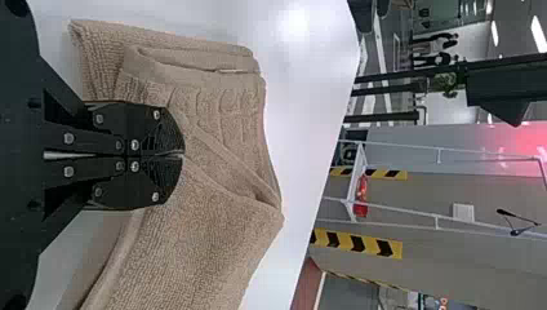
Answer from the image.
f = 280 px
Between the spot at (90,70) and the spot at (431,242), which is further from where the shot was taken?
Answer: spot at (431,242)
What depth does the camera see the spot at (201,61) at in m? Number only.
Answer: 0.23
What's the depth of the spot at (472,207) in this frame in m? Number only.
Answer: 1.88
